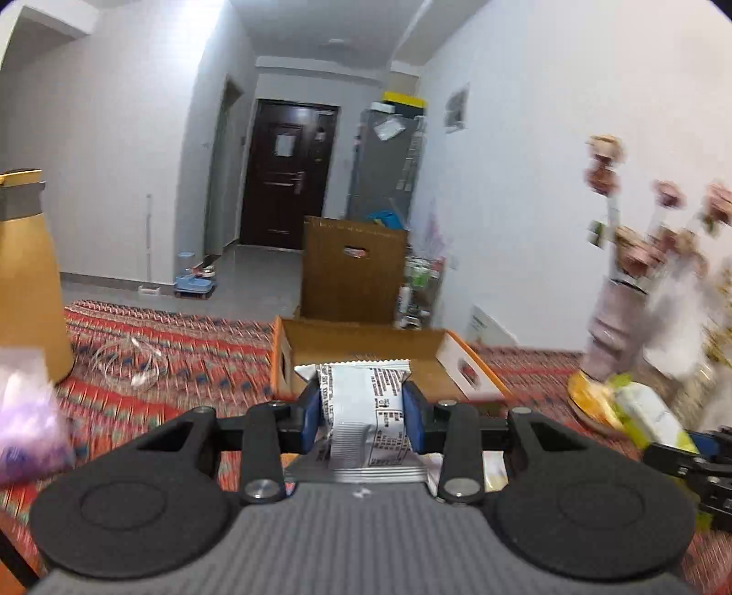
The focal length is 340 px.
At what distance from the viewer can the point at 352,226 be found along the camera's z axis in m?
1.279

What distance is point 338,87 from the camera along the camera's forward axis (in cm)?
406.2

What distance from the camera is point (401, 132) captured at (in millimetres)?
2814

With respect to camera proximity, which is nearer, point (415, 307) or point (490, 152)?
point (490, 152)

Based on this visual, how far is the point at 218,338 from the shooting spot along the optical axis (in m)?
0.606

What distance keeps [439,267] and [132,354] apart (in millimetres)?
1933

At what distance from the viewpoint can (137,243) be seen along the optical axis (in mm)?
2384

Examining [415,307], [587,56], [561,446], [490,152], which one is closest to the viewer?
[561,446]

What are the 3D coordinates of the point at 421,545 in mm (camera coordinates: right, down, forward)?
(9, 39, 44)

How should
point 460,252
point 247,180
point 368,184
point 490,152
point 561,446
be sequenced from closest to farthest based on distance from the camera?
point 561,446, point 490,152, point 460,252, point 368,184, point 247,180

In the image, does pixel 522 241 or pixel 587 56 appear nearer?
pixel 587 56

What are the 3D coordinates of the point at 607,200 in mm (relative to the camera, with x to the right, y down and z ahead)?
(760, -325, 830)

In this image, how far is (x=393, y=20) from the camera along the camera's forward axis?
7.850 ft

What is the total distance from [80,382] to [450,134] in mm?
2509

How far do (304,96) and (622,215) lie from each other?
449.3cm

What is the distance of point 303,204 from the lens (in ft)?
15.192

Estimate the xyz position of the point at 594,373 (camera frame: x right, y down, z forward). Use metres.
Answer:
(0.559, 0.166, 0.680)

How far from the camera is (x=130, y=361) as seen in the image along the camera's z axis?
0.461 meters

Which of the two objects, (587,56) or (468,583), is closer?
(468,583)

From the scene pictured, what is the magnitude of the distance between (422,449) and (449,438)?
0.019 meters

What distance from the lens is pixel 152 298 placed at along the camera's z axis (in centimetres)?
240.6

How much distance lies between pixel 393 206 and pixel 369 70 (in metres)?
2.396

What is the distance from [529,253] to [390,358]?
939 millimetres
